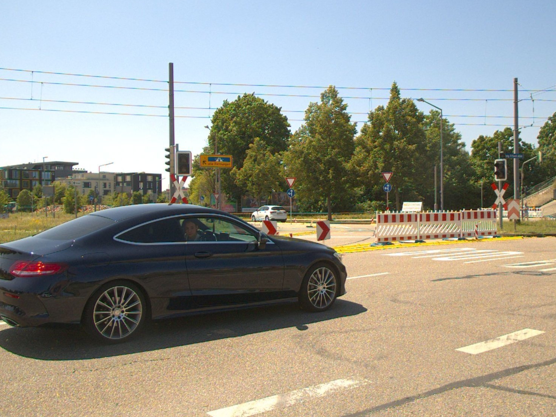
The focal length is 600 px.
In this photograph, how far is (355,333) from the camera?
683 centimetres

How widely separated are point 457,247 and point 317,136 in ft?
139

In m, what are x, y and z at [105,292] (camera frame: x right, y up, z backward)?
(-1.74, -0.81, -6.22)

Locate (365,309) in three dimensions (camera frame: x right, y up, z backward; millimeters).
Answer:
(1207, -1327, -8253)

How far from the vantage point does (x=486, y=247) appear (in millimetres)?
18372

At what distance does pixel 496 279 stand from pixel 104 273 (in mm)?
7715

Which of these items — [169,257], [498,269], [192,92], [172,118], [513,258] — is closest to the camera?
[169,257]

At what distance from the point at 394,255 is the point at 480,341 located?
9.47 m

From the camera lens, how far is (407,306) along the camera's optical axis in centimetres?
840

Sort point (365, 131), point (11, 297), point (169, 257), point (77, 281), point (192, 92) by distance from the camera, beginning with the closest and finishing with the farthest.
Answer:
1. point (11, 297)
2. point (77, 281)
3. point (169, 257)
4. point (192, 92)
5. point (365, 131)

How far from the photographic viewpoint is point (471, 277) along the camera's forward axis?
451 inches

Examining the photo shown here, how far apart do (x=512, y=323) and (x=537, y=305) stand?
1.38 metres

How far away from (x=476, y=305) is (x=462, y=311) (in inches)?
18.0

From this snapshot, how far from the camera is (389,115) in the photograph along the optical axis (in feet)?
183

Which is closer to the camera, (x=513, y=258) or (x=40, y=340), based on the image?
(x=40, y=340)

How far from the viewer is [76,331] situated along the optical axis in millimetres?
6167

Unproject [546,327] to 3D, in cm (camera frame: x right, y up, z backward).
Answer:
(319, -135, -703)

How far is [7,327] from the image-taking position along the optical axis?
18.9 ft

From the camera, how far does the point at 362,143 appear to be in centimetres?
5771

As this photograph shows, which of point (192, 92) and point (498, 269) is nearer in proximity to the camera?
point (498, 269)

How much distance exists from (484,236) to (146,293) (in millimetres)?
19041

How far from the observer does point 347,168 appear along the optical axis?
58.7 metres

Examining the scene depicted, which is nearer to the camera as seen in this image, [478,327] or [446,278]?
[478,327]
